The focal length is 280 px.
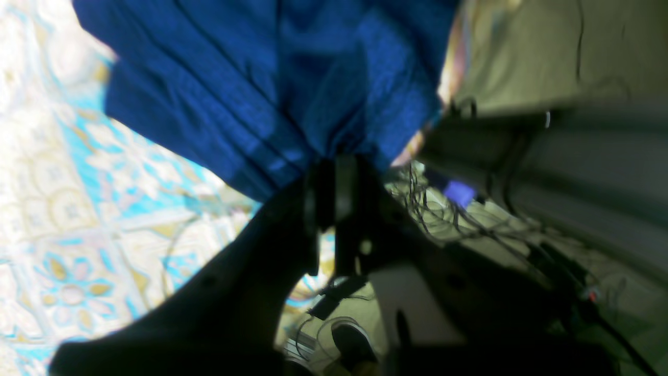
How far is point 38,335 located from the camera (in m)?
0.222

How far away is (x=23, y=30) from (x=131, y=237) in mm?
148

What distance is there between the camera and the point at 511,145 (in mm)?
171

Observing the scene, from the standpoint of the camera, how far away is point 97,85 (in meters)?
0.181

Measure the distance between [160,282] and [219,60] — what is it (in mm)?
163

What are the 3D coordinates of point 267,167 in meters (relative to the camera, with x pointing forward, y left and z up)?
(0.167, 0.043, 0.014)

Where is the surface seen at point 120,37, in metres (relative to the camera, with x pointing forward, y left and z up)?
(0.164, 0.128, 0.090)

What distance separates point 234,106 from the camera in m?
0.162

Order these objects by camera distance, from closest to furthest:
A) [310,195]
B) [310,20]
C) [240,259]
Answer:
[240,259] < [310,195] < [310,20]

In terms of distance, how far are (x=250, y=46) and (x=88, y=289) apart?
216 millimetres

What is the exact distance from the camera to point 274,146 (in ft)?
0.541

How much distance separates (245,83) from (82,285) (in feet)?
0.654

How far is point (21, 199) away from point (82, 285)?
74mm

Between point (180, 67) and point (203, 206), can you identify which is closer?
point (180, 67)

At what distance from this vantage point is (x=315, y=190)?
96 millimetres

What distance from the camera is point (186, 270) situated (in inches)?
8.10

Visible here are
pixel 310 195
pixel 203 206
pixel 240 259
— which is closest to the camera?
pixel 240 259

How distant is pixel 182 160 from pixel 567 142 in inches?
8.89

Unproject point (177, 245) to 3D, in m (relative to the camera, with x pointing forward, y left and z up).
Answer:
(0.202, 0.116, -0.039)

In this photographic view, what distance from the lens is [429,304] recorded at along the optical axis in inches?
2.40

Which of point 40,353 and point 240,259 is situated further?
point 40,353

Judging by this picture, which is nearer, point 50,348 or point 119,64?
point 119,64

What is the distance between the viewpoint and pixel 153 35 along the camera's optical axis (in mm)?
159
